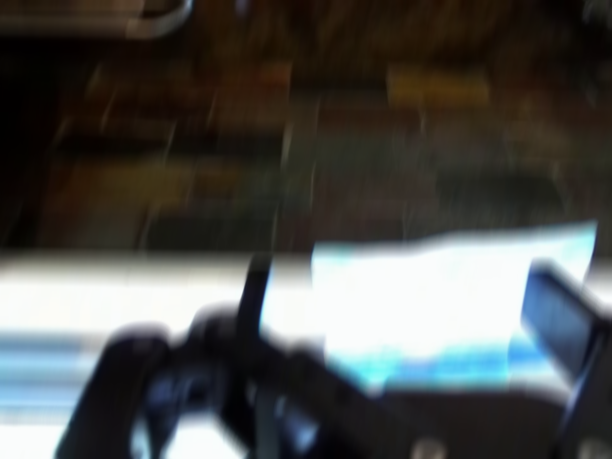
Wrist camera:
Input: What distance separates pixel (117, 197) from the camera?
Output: Around 0.370 m.
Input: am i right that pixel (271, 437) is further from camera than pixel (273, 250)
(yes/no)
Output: No.
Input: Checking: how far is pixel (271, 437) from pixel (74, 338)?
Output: Around 0.317 m.
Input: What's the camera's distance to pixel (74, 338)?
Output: Around 0.362 m.
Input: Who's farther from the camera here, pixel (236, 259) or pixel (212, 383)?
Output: Pixel (236, 259).
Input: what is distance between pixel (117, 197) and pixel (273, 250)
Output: Around 0.135 m.
